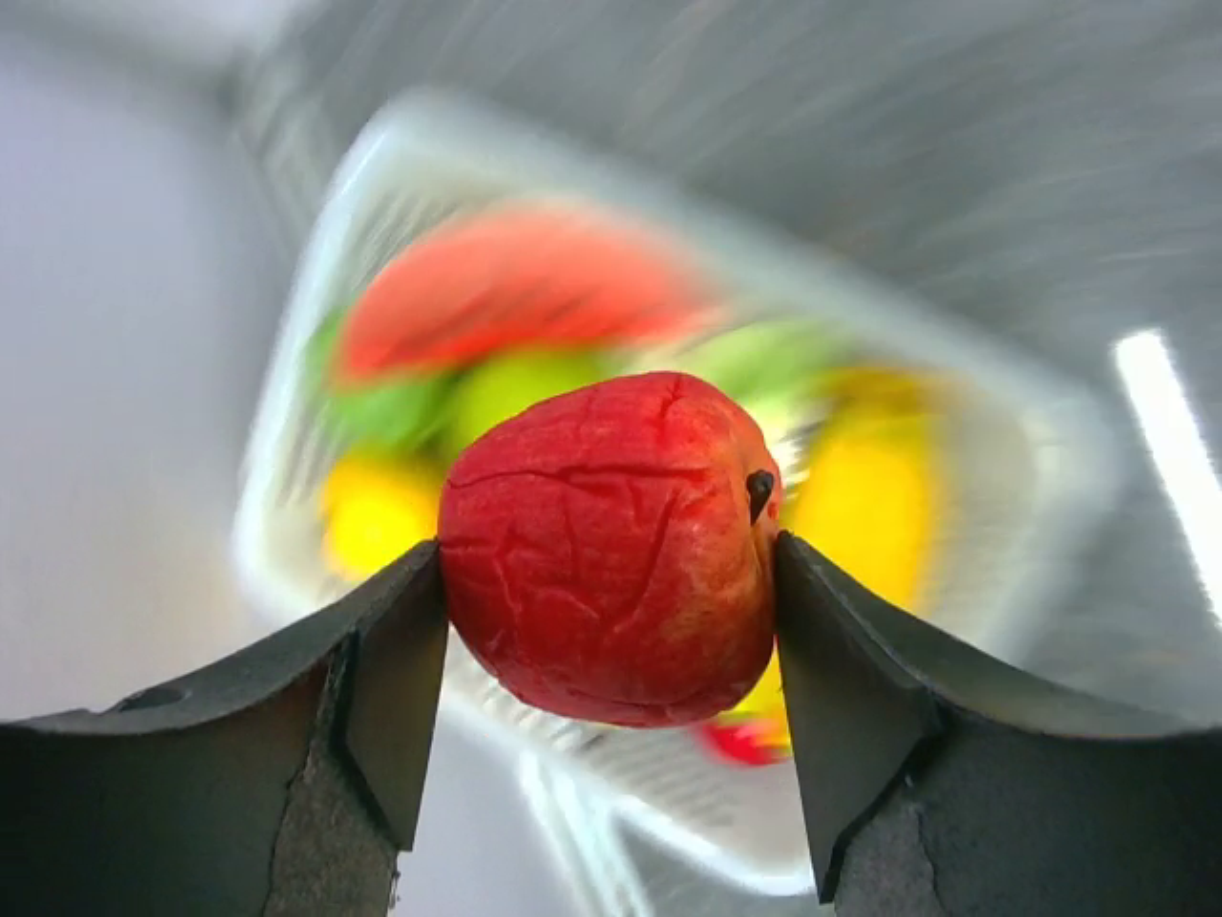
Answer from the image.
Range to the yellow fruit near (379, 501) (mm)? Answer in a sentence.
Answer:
The camera is separated from the yellow fruit near (379, 501) by 398 millimeters.
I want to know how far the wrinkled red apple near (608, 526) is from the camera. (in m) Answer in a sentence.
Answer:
The wrinkled red apple near (608, 526) has a depth from the camera of 0.114 meters.
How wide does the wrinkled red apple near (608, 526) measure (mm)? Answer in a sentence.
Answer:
Side to side, the width of the wrinkled red apple near (608, 526) is about 57 millimeters.
